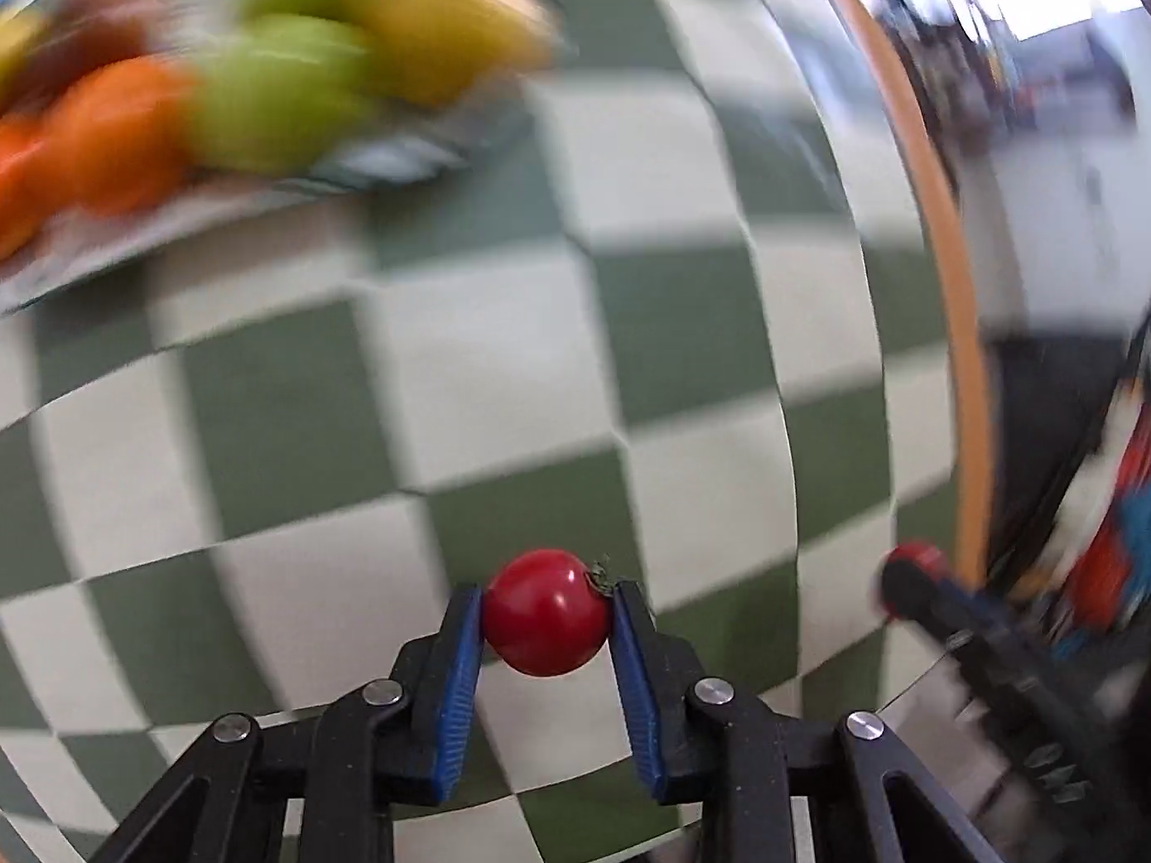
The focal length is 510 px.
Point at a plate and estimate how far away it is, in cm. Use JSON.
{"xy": [389, 161], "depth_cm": 13.7}
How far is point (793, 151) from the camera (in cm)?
19.8
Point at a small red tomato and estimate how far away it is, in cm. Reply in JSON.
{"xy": [548, 623], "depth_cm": 11.1}
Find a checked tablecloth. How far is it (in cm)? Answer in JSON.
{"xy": [455, 364], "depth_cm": 17.5}
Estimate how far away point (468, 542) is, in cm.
18.4
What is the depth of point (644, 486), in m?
0.198
